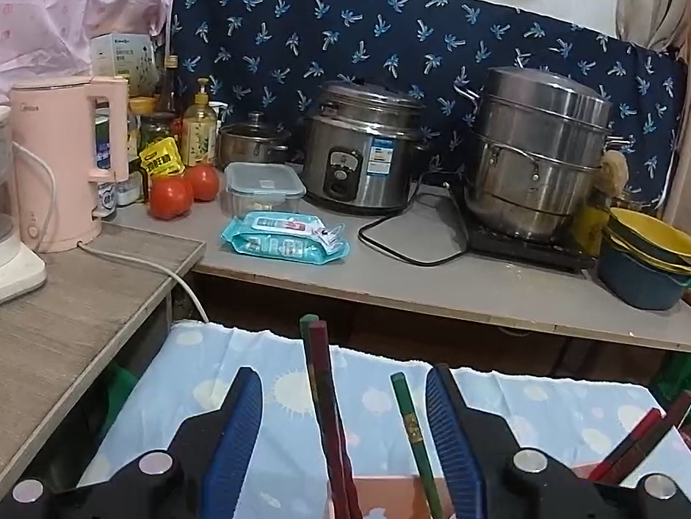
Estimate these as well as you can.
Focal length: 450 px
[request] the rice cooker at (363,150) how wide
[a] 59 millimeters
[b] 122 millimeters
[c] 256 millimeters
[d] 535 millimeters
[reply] c
